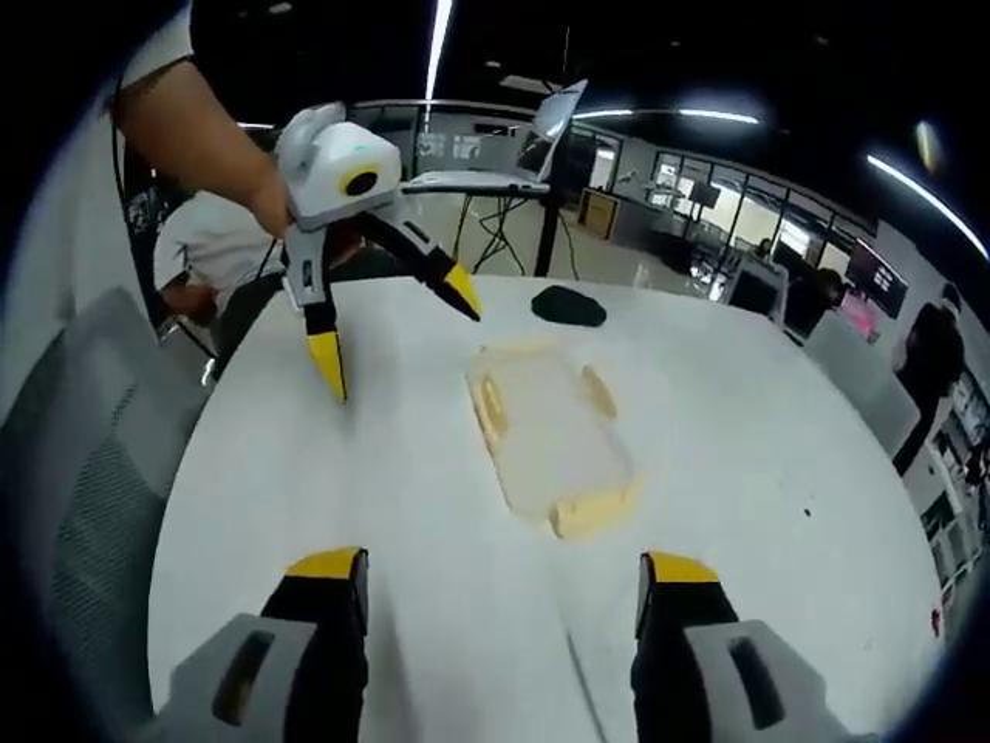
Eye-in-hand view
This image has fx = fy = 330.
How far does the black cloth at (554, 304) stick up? around 0.032 metres
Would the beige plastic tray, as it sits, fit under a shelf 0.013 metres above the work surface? no
